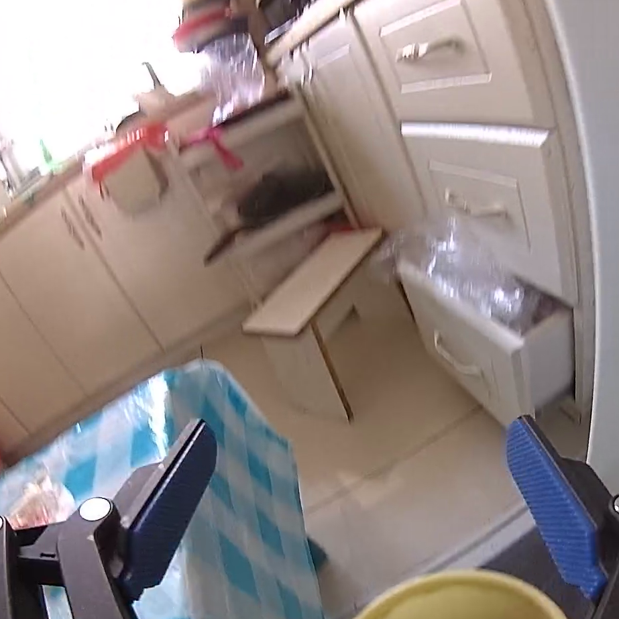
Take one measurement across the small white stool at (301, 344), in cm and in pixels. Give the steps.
True span ~ 37.9 cm
Endpoints: (292, 402), (318, 247)
Span in the image = sqrt((318 - 292)**2 + (402 - 247)**2) = 157 px
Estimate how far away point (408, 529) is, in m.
0.63
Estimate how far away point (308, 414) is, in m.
0.94
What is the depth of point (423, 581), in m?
0.33
